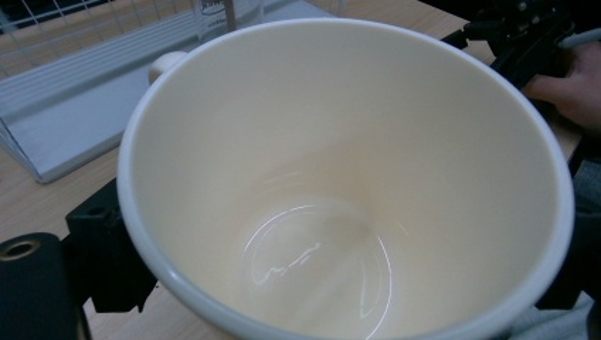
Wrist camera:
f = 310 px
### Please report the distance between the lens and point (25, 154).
257 millimetres or so.

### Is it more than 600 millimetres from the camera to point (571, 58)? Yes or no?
No

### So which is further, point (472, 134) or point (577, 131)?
Farther: point (577, 131)

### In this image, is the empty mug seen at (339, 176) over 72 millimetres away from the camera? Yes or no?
Yes

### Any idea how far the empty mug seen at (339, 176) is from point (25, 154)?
Around 274 millimetres.

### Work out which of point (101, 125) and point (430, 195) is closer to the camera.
Point (430, 195).

